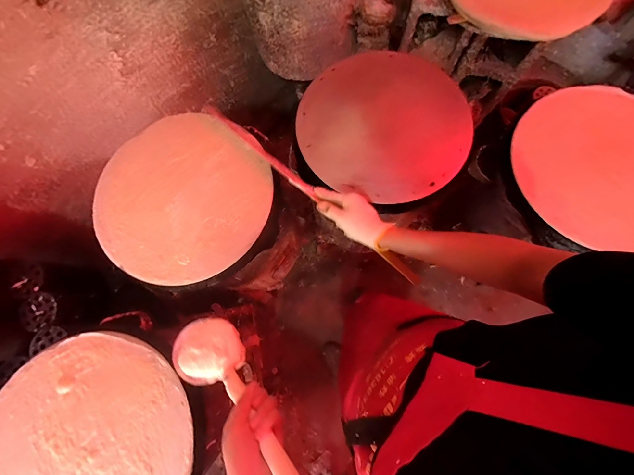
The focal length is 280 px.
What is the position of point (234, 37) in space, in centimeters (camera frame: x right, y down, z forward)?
(-31.2, -75.7, 107.9)

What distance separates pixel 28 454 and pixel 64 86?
0.87m

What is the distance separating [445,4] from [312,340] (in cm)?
125.6

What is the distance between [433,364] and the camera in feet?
0.92

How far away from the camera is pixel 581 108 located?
0.58m

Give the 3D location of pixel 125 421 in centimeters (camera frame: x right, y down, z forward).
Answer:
(-32.5, 31.4, 48.5)

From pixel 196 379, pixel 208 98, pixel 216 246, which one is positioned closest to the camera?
pixel 196 379

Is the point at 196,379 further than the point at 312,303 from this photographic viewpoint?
No

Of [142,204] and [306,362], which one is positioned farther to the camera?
[306,362]

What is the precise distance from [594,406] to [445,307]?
1.24 metres

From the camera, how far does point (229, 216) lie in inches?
22.70

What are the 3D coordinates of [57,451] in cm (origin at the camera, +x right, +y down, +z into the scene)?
(-43.5, 36.0, 47.8)

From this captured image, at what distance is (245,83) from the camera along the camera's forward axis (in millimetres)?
1249

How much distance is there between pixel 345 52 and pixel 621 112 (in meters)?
0.74

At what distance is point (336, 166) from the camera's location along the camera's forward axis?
1.966 feet

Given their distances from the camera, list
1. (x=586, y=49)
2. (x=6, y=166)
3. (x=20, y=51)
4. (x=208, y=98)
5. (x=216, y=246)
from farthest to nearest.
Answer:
1. (x=586, y=49)
2. (x=208, y=98)
3. (x=6, y=166)
4. (x=20, y=51)
5. (x=216, y=246)

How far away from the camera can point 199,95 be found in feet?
3.71

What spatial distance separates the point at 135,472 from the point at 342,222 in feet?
1.76

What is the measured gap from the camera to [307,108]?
639mm

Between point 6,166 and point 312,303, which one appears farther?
point 312,303

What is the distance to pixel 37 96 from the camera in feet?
2.49

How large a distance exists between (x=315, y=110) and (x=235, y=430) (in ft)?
1.95

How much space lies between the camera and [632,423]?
0.16 metres
